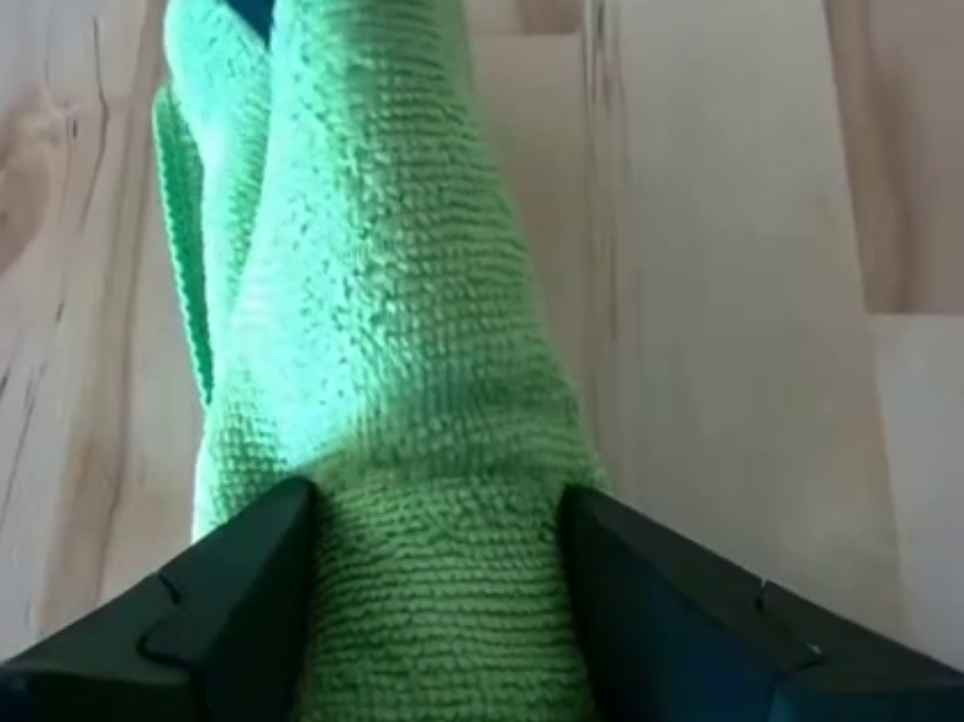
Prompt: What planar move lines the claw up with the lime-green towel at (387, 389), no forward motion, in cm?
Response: Shift it 0.9 cm left and 2.2 cm up.

